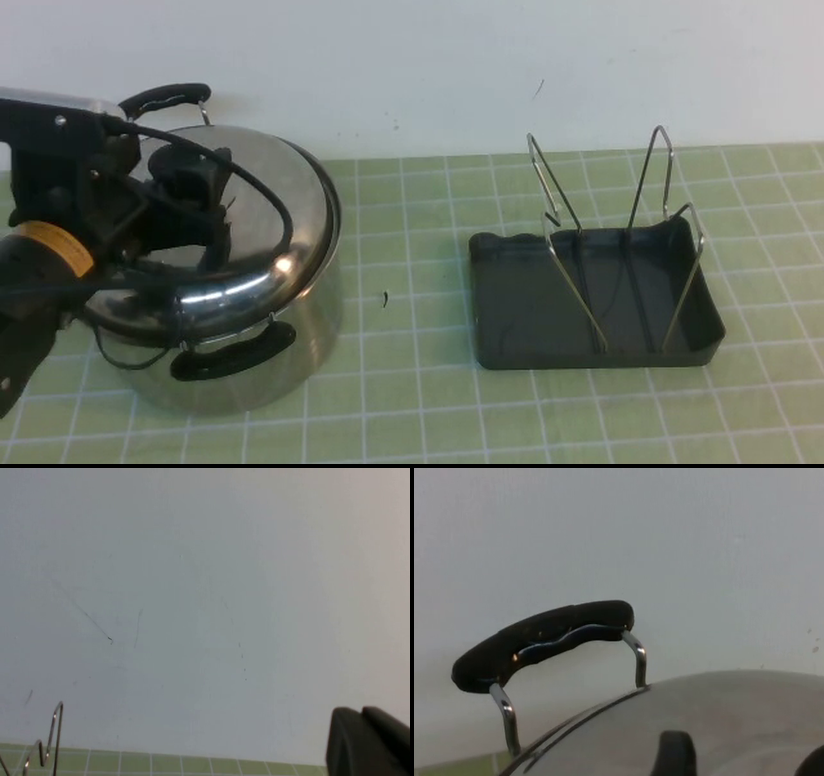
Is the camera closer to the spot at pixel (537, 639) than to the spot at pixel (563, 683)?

Yep.

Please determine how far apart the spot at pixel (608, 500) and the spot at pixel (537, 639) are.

Roughly 10.9cm.

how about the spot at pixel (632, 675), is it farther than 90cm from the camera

Nope.

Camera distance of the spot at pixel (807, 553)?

Roughly 38.2cm.

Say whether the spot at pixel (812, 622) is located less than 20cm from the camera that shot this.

Nope.

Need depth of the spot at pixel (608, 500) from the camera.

Roughly 32.1cm.

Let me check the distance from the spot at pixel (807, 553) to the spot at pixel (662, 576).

Roughly 11.0cm.

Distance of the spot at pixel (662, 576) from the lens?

Roughly 36.1cm.

